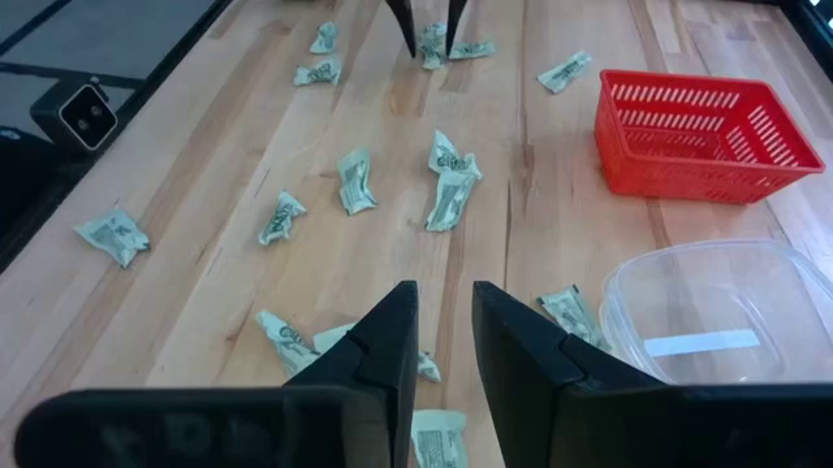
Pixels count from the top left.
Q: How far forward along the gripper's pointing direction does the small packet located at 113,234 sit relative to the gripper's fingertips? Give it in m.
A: about 0.205 m
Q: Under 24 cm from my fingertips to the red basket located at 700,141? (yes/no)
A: no
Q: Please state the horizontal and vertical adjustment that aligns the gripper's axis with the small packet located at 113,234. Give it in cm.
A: left by 24.0 cm, down by 6.0 cm
